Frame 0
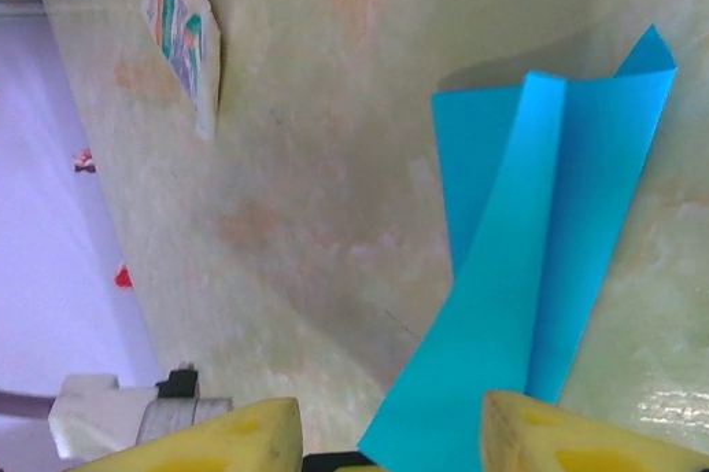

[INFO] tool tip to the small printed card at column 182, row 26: 26.4 cm
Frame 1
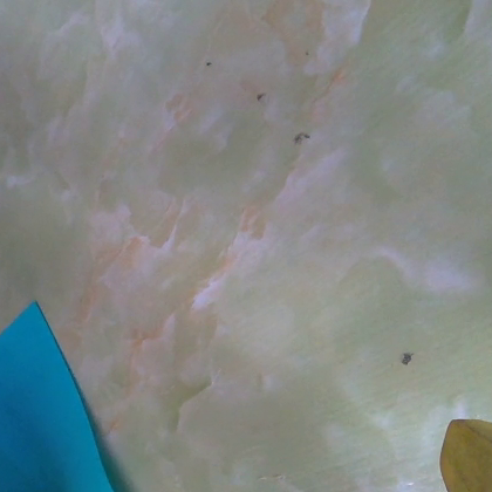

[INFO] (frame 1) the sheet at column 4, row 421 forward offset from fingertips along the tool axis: 10.8 cm
